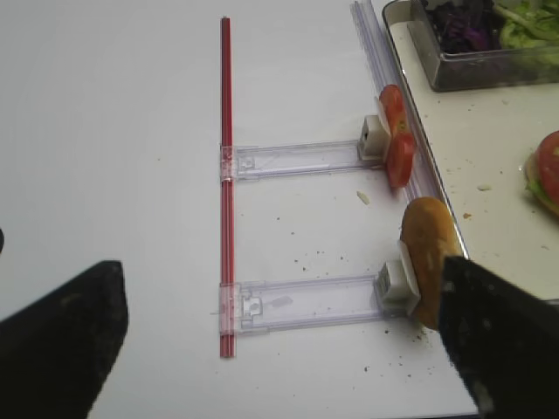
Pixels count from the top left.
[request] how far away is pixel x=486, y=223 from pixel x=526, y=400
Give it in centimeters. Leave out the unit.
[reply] 30.8
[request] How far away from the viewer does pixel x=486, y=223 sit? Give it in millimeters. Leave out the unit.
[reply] 363
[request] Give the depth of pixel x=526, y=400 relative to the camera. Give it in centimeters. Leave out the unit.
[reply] 8.2
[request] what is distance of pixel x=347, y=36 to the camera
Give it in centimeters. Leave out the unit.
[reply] 50.7
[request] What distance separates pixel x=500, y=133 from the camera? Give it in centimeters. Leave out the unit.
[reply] 41.6
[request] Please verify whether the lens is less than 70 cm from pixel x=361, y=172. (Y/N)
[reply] Y
